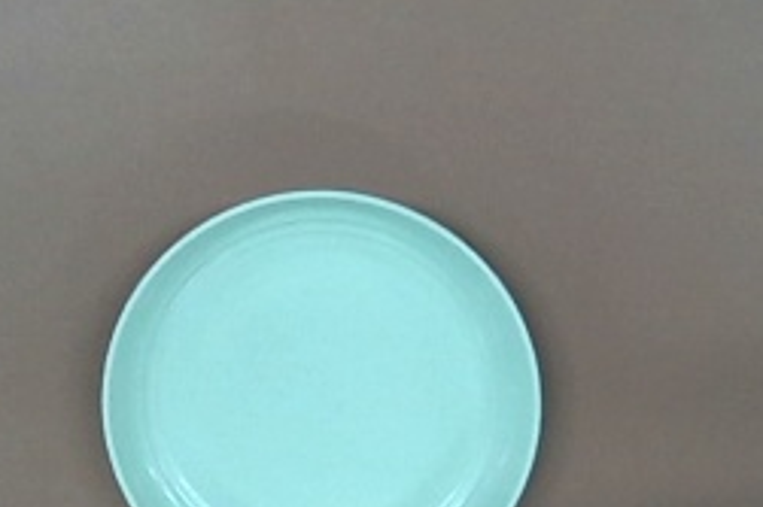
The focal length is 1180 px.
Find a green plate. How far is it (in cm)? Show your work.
Location: (323, 408)
Edge pixels: (101, 405), (542, 405)
Size in pixels = 542 - 101 = 441 px
True size: about 20.0 cm
Distance = focal length * true size / size in pixels = 1180 * 20.0 / 441 = 53.5 cm
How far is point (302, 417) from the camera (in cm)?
55.5
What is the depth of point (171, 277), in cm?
53.1
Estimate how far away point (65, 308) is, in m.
0.554
